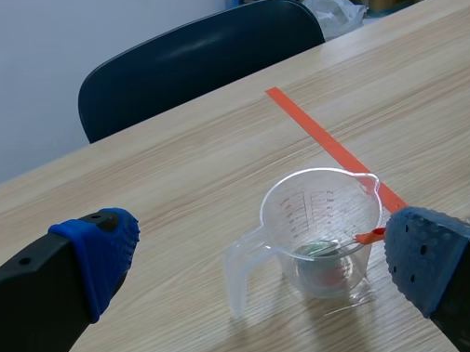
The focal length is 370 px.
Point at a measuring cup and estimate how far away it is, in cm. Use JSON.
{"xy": [314, 212], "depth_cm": 34.3}
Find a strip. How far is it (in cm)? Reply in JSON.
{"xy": [392, 202], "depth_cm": 37.9}
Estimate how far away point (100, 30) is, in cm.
100.2
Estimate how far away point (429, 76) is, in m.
0.504
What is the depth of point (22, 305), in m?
0.076
